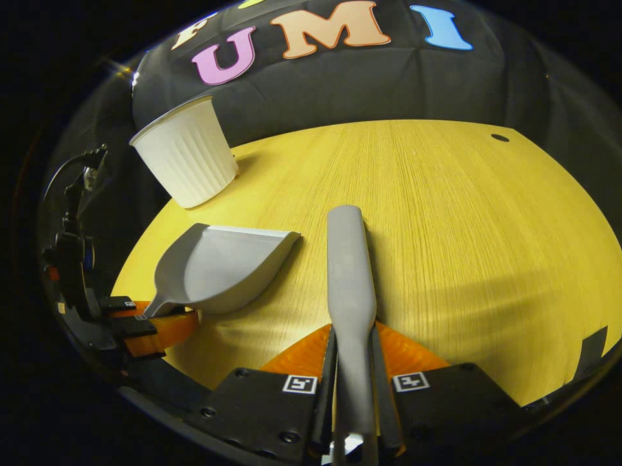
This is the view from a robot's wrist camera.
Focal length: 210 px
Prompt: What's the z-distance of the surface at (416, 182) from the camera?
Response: 28.3 cm

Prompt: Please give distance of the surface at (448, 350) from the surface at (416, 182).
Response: 26.9 cm

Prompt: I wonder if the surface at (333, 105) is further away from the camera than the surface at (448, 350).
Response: yep

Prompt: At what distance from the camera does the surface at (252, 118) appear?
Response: 60.1 cm

